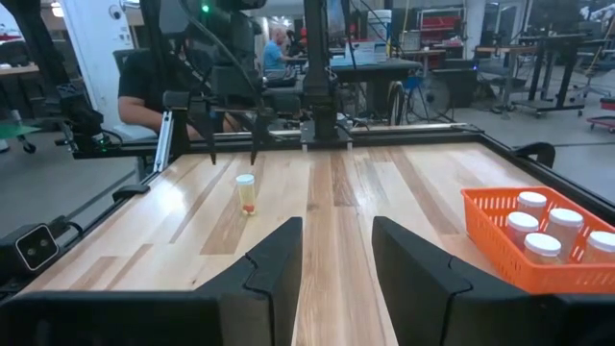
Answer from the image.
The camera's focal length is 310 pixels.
Could you estimate how far the point at (552, 208) is from the camera? Roughly is fine. Tell me briefly.

Around 0.4 meters.

Say the depth of the point at (578, 20). Roughly is fine. Tell me briefly.

3.2 meters or so.

Where along the depth axis is the point at (486, 38), counting from the camera? Roughly is fine. Tell me briefly.

3.5 meters, roughly.

Camera distance of the point at (503, 78)? Roughly is fine. Tell me briefly.

Depth: 3.7 meters.

How far back from the lens is the point at (394, 61)? Roughly is fine. Tell me briefly.

Somewhere near 1.4 meters.

